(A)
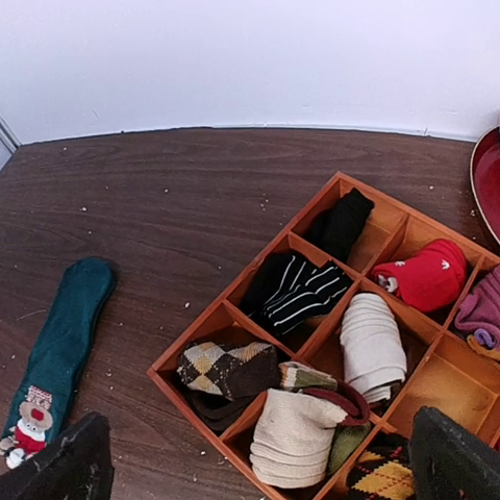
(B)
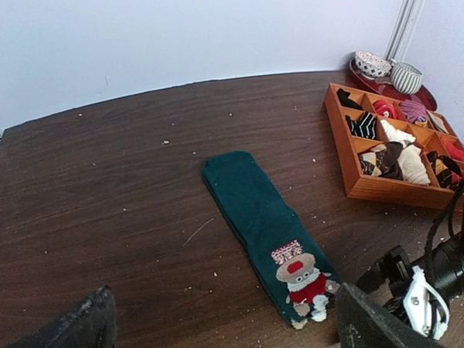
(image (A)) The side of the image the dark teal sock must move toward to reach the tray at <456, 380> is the right.
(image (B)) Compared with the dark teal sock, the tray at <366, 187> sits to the right in the photo.
